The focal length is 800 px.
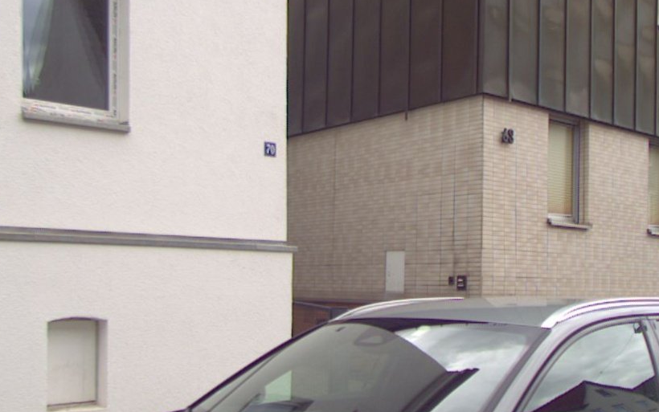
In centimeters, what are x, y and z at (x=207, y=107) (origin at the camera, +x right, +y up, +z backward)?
(-101, 78, -679)

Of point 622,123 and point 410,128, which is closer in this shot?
point 410,128

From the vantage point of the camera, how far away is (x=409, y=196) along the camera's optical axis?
9741 mm

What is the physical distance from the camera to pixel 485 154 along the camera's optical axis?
891 centimetres

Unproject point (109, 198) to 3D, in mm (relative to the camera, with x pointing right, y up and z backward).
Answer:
(-1677, 44, -6195)

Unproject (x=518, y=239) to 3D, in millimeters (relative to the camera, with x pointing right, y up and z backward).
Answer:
(2191, -375, -9193)

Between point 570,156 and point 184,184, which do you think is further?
point 570,156

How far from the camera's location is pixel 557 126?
10120 millimetres

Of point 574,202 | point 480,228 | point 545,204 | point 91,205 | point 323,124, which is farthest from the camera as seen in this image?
point 323,124

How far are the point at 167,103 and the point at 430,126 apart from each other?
12.8 ft

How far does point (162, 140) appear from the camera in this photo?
21.4 feet

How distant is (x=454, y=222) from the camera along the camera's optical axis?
30.0ft

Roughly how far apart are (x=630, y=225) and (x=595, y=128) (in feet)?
4.69

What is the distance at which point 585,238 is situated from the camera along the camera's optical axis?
9962 mm

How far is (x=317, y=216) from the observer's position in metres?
11.2

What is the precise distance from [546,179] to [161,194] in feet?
16.4

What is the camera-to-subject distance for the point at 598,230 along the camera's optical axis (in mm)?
10201

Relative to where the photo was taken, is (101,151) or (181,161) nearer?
(101,151)

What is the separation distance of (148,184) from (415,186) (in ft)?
13.5

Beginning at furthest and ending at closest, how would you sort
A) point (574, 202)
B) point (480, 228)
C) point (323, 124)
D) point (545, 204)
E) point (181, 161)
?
point (323, 124)
point (574, 202)
point (545, 204)
point (480, 228)
point (181, 161)

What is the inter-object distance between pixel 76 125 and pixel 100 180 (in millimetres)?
418

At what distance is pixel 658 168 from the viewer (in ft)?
38.0

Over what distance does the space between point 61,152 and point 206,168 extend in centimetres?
122
